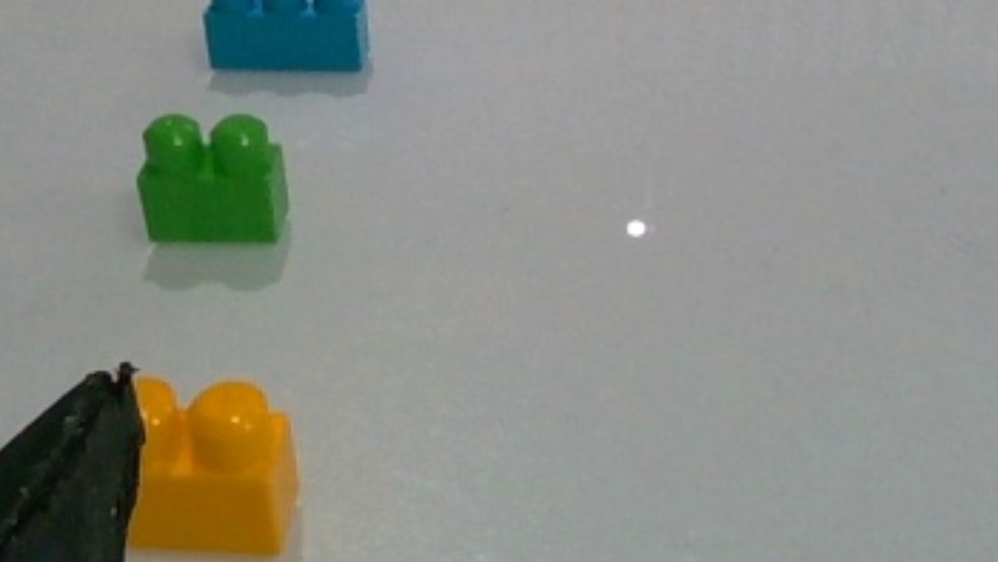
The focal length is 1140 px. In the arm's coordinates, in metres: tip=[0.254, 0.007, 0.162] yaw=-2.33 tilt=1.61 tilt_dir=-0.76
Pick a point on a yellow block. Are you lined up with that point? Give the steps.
Yellow block: pixel (215, 466)
Going straight down, the gripper lands: below the picture
Error right in the picture ~ -0.085 m
Error up in the picture ~ 0.197 m
Picture right, in the arm's axes = (cos(yaw), sin(yaw)) = (cos(-2.33), sin(-2.33)) = (-0.688, -0.725)
Picture up, in the arm's axes = (-sin(yaw), cos(yaw)) = (0.725, -0.688)
Move = error right * picture right + error up * picture up = -0.085 * (-0.688, -0.725) + 0.197 * (0.725, -0.688) = (0.201, -0.074) m
Target = tip + move = (0.254, 0.007) + (0.201, -0.074) = (0.455, -0.067) m
Length of the move = sqrt(0.201**2 + (-0.074)**2) = 0.214 m
Lined up (within 0.02 m)? 0.214 >= 0.02, so no
